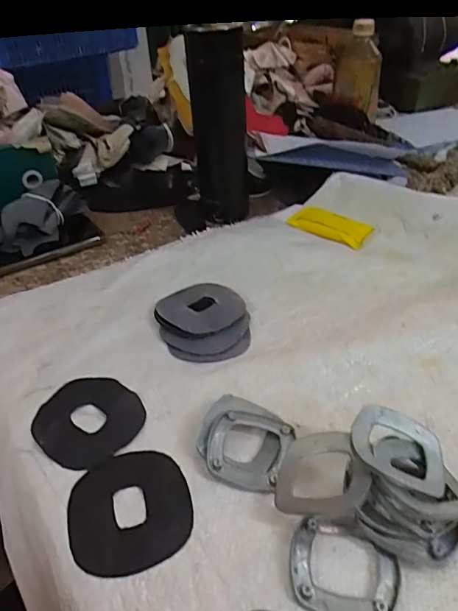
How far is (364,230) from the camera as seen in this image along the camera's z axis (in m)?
0.593

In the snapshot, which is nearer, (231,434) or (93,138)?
(231,434)

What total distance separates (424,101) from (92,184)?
693 millimetres

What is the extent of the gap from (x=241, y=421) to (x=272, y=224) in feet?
1.084

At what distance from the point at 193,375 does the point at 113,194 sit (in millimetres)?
388

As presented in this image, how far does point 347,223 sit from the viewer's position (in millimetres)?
603

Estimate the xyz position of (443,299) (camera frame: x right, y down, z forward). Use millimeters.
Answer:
(212, -6, 466)

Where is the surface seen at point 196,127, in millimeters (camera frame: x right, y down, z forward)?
(-42, -231, 613)

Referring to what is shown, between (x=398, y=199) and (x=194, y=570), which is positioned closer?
(x=194, y=570)

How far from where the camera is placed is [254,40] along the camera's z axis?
0.926 meters

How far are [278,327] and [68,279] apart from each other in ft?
0.795

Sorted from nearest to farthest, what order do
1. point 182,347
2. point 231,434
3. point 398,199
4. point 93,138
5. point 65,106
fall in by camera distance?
point 231,434 < point 182,347 < point 398,199 < point 65,106 < point 93,138

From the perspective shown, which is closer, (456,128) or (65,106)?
(65,106)

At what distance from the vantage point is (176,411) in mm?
373

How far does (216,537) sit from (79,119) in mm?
658

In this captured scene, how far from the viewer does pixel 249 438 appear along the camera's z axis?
13.75 inches

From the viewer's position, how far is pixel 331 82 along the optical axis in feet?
2.731

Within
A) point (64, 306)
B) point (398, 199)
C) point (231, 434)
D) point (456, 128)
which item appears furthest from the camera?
point (456, 128)

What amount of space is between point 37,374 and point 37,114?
0.467m

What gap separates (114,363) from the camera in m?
0.411

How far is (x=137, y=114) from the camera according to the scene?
2.824 feet

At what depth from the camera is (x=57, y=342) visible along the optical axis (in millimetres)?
436

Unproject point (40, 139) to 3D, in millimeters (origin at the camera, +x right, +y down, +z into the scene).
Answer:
(-248, -218, 619)
